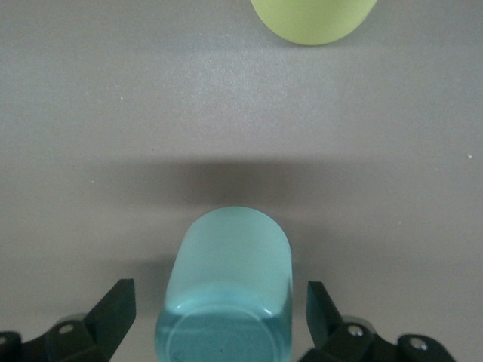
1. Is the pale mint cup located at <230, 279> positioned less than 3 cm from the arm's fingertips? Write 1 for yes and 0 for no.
0
